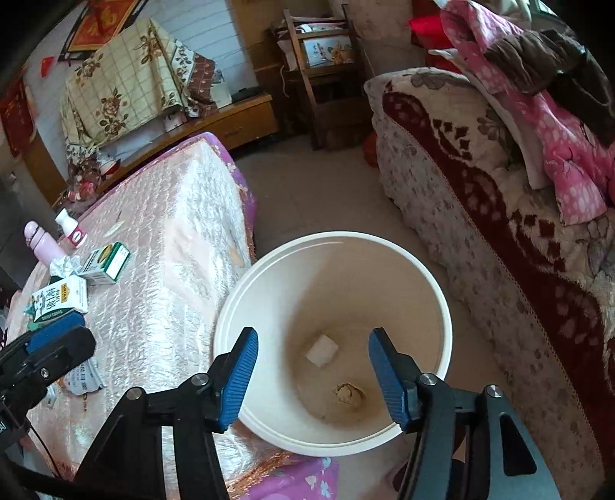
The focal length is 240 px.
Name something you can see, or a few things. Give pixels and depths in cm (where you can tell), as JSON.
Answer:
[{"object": "wooden chair", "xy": [319, 77], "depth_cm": 95.2}, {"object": "low wooden bench", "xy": [231, 123], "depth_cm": 114.5}, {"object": "pink-covered table", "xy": [169, 239], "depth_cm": 26.3}, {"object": "white bucket", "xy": [431, 292], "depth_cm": 23.4}, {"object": "pink flask", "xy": [44, 246]}, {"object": "sofa", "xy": [481, 215], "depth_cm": 31.7}]

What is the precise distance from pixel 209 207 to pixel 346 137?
105.9 cm

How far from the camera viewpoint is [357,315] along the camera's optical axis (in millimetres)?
428

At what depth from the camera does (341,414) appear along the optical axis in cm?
36.5

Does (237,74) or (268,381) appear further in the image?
(237,74)

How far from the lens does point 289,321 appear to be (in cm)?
40.5

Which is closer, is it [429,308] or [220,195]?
[429,308]

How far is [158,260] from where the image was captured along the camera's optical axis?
236mm

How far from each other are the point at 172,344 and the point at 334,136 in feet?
4.235

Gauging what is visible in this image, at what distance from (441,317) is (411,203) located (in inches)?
21.15

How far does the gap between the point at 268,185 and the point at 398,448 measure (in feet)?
3.950

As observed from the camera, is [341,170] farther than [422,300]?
Yes

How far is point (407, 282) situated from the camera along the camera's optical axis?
10.78 inches

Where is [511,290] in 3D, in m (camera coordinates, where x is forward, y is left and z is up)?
(0.296, -0.345, -0.030)

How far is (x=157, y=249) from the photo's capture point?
24.9 cm

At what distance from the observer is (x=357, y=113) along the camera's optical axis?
3.527 feet

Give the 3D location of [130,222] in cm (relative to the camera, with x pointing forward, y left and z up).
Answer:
(33.6, 32.8, 9.4)

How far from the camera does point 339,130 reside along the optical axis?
1.129 meters
